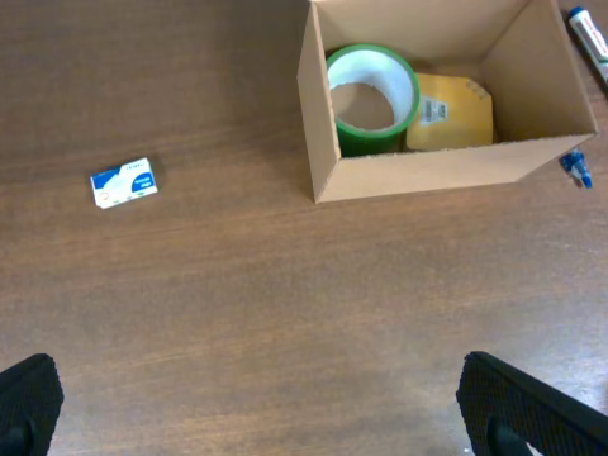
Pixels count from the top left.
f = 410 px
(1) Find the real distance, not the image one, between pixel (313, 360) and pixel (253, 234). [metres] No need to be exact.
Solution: 0.12
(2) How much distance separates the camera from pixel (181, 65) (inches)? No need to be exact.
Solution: 16
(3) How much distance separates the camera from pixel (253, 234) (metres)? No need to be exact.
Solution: 0.37
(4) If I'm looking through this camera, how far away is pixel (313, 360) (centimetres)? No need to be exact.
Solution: 35
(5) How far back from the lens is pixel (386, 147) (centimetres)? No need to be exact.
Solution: 37
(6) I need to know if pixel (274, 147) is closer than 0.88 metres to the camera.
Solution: Yes.
